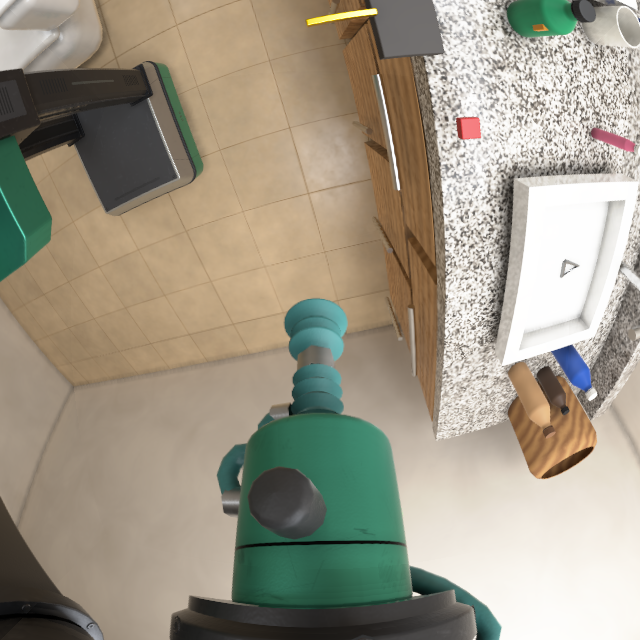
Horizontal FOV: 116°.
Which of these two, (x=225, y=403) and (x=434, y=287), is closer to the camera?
(x=434, y=287)

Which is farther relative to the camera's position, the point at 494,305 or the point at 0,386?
the point at 0,386

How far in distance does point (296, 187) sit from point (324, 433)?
1.439 metres

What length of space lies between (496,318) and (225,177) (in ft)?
4.053

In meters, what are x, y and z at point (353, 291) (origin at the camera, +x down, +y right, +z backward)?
(-0.158, 0.185, -1.744)

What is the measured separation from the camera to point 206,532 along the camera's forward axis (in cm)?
116.2

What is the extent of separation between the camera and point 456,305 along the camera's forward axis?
65.6cm

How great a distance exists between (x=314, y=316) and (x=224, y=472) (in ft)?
0.200

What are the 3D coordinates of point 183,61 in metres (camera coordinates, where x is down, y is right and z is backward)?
(-1.083, -0.572, -0.931)

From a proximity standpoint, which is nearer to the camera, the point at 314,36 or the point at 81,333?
the point at 314,36

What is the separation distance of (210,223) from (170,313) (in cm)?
66.5

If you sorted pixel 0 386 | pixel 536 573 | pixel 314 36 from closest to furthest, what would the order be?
1. pixel 536 573
2. pixel 314 36
3. pixel 0 386

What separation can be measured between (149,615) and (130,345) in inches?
66.70

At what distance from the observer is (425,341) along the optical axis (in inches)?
38.14

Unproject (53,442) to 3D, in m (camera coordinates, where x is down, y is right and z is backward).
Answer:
(0.977, -2.126, -1.767)

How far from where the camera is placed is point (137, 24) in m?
0.767

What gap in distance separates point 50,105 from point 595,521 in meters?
2.157

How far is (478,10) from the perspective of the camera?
0.278 m

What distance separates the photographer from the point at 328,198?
4.585 ft

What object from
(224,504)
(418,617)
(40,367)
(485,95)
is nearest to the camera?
(418,617)

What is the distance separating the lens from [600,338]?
76.9cm

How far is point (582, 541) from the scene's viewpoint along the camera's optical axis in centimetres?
70.9

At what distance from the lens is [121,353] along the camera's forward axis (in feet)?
6.528
